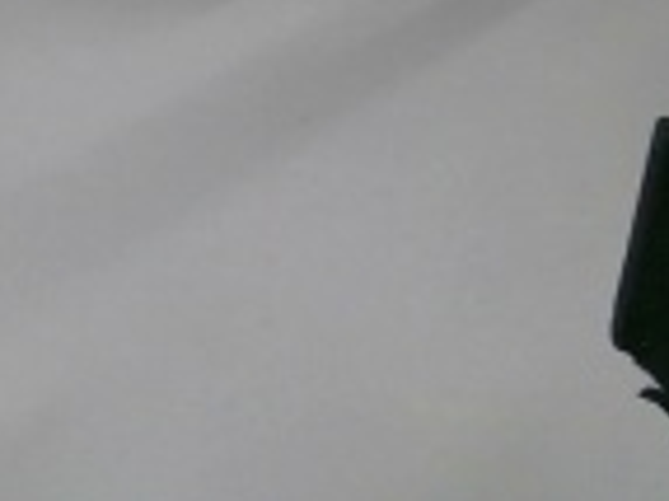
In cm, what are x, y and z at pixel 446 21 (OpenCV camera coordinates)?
(3.3, -7.0, 32.0)

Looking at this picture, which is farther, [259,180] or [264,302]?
[259,180]

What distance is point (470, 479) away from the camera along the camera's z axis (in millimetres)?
193

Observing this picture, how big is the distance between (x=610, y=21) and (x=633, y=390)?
147mm

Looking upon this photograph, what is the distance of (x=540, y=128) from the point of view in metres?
0.278

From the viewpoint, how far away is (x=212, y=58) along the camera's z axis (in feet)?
0.988

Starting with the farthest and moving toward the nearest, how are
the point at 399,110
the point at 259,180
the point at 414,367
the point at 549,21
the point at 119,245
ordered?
the point at 549,21
the point at 399,110
the point at 259,180
the point at 119,245
the point at 414,367

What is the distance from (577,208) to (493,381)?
0.060 meters

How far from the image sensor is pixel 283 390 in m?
0.204

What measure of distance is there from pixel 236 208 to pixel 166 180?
2.1cm

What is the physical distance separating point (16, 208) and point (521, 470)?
0.420 feet

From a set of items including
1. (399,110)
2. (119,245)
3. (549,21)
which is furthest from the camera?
(549,21)

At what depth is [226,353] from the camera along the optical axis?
0.211m

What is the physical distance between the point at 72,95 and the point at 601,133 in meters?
0.139

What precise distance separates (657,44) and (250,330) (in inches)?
6.36

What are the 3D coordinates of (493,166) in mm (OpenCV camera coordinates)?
(37, -21, 265)

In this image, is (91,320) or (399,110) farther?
(399,110)

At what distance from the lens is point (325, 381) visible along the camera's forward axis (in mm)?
207

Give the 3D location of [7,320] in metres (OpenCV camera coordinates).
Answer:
(-0.070, 0.016, 0.213)

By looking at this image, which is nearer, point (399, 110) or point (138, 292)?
point (138, 292)

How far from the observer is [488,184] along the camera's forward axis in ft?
0.847

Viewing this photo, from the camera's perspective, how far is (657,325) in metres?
0.101

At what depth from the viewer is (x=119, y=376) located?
0.204 metres
